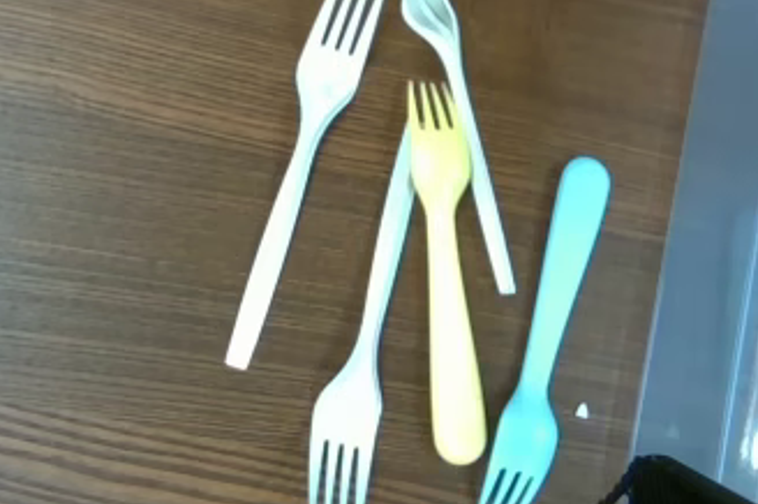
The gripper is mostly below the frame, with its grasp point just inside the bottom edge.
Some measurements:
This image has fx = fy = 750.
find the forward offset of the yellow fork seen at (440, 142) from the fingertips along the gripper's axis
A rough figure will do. 23 cm
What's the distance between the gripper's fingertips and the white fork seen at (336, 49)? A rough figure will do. 25 cm
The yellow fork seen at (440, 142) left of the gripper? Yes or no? No
